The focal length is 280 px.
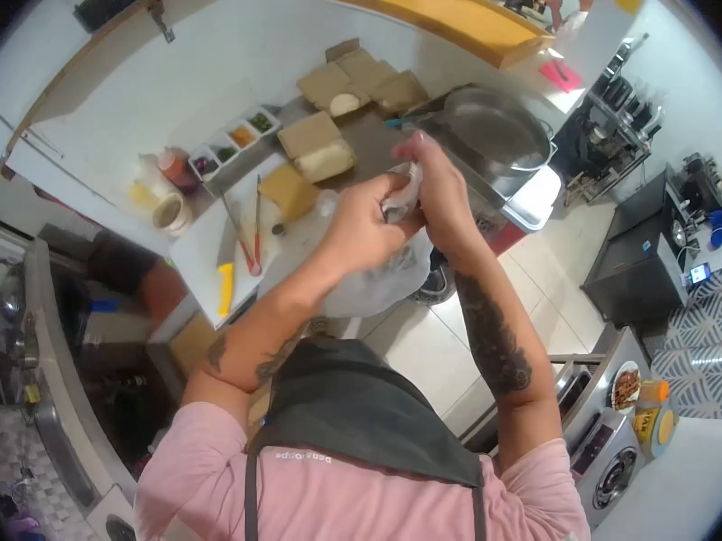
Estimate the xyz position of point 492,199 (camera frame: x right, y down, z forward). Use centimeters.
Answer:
(31.7, -17.4, 60.5)

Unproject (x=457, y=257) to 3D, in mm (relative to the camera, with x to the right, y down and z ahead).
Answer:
(100, -14, 278)

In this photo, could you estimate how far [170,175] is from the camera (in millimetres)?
639

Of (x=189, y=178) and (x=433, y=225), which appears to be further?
(x=189, y=178)

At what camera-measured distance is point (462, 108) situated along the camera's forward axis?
1.831 ft

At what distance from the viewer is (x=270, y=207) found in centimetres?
70.4

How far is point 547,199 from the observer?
586 mm

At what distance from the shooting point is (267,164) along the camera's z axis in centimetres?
76.0

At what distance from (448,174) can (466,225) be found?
0.172 feet

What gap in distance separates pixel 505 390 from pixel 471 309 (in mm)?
109

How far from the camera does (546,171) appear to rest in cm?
57.9

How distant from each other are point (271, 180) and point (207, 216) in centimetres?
21.6

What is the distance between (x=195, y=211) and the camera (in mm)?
755

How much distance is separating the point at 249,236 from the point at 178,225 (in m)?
0.256

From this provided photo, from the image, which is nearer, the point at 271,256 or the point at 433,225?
the point at 433,225

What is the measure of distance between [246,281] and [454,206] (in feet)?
1.838

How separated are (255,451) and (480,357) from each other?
26.9cm

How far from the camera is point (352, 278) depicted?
1.446 feet

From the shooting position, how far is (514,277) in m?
1.376

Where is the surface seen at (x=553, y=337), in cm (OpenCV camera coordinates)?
(124.6, 41.5, 145.3)
